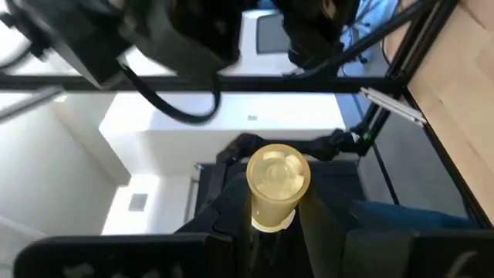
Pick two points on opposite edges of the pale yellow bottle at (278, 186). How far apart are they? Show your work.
Actual size ≈ 2.1 cm
Edge pixels: (250, 190), (309, 183)
Size in the image = √((309 − 250)² + (190 − 183)²) = 59 px
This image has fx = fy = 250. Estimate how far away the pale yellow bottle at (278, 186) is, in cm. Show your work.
Depth = focal length × actual size / size in the image = 250 × 2.1 / 59 = 8.9 cm
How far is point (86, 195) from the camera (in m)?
2.741
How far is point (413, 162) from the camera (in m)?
1.785
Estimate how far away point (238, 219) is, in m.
0.066
